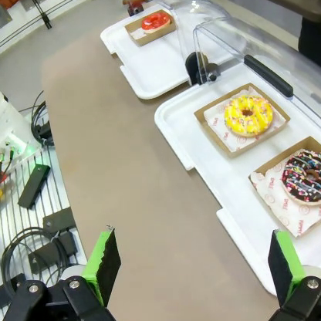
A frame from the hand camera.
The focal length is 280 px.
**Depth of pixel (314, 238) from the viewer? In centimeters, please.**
Approximately 37.7 centimeters.

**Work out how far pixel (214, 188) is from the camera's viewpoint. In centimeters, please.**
Approximately 47.0 centimeters.

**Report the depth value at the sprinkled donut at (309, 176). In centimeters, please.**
Approximately 39.9 centimeters.

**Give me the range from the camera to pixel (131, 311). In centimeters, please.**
Approximately 41.1 centimeters.

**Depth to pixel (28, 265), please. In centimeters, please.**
Approximately 67.7 centimeters.

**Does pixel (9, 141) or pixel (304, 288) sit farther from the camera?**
Pixel (9, 141).

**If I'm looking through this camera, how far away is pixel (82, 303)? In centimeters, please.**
Approximately 8.4 centimeters.

